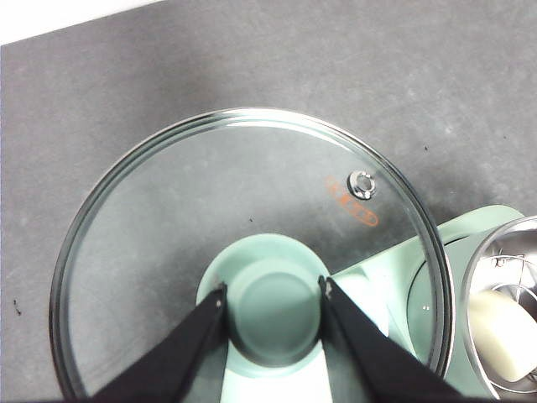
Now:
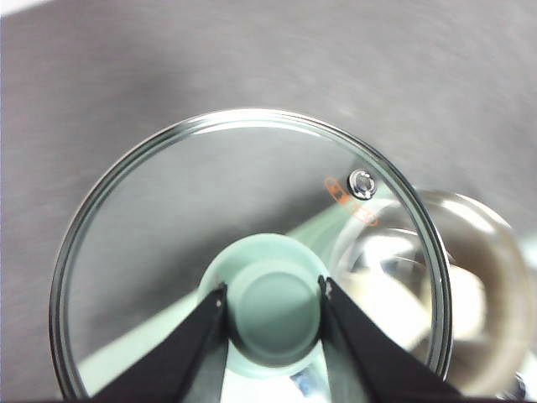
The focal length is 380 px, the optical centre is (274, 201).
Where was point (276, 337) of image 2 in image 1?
moved
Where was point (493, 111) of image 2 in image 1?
out of view
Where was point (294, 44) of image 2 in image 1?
[404, 60]
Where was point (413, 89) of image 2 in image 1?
[520, 116]
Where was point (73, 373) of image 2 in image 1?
moved
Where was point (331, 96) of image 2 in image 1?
[438, 114]
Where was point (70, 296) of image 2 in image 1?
moved
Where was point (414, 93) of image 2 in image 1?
[521, 120]
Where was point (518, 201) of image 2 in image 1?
out of view
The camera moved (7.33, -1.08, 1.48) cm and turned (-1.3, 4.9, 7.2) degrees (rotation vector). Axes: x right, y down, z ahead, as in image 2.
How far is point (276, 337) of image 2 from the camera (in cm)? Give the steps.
Same point in image 1: it moved, so can't triangulate
Estimated depth: about 10.4 cm
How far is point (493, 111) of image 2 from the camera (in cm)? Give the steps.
Same point in image 1: out of view, so can't triangulate
Estimated depth: about 48.9 cm
